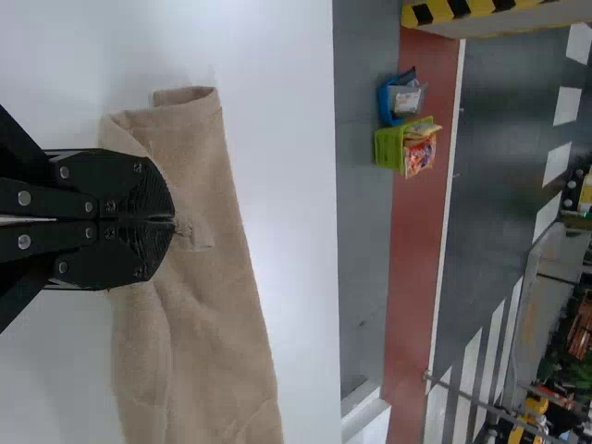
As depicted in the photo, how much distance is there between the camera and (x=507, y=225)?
14.508 feet

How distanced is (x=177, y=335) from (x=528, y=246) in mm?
6465

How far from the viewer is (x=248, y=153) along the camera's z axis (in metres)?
0.392

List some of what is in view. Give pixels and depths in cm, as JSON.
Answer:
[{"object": "towel", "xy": [213, 324], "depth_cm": 37.7}]

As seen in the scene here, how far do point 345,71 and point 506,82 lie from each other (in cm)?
254.4

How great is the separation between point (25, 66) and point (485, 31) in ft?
8.473

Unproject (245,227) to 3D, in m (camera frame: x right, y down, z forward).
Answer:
(-0.056, 0.010, 0.409)

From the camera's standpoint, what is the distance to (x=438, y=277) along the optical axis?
309.5cm

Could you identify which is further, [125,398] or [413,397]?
[413,397]

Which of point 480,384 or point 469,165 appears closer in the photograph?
point 469,165

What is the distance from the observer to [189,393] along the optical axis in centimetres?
36.8

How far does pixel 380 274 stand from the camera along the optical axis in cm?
233.3

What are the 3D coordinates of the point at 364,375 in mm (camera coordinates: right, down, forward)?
(471, 1063, 2453)

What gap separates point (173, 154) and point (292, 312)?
0.912 ft

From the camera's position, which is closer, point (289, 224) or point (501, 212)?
point (289, 224)

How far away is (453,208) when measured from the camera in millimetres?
3042

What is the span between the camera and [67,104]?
0.268 metres

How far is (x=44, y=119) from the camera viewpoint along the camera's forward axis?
260mm
